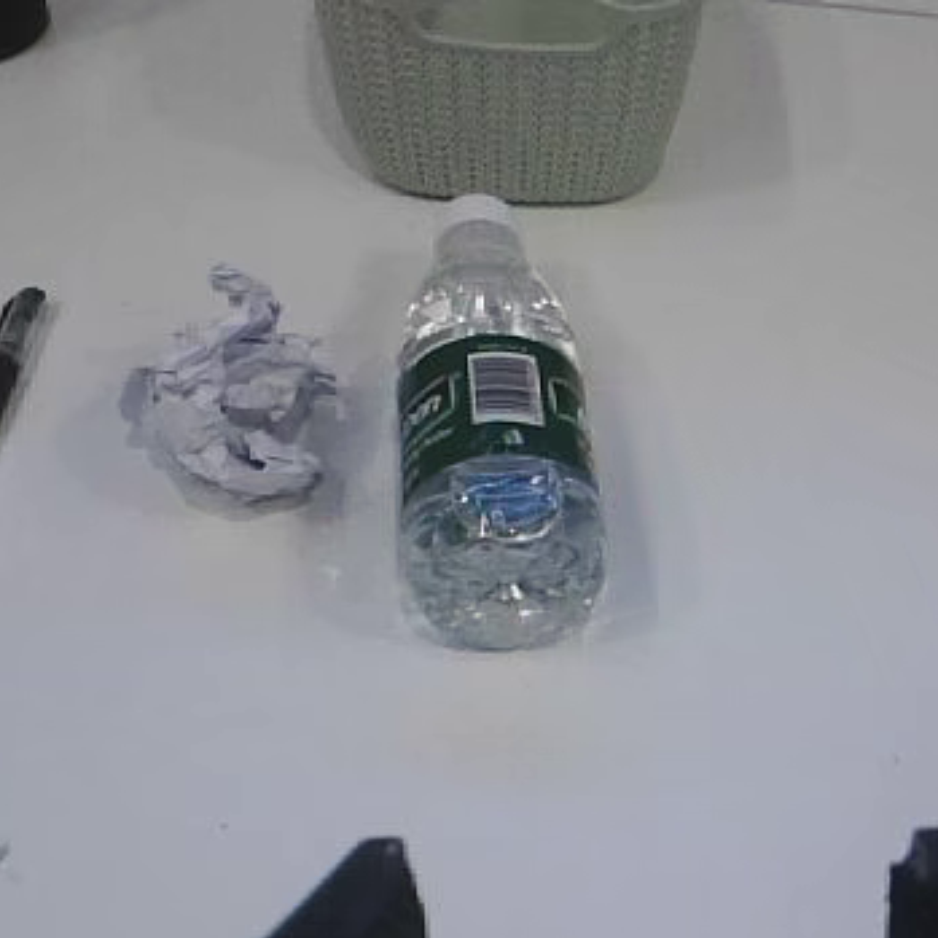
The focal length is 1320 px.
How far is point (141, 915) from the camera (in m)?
0.345
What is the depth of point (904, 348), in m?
0.521
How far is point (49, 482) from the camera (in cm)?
43.4
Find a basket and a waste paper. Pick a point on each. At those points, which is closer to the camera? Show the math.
Basket: pixel (512, 95), depth ~ 50.2 cm
Waste paper: pixel (229, 417), depth ~ 40.8 cm
Depths: 40.8 < 50.2
Closer to the camera: waste paper
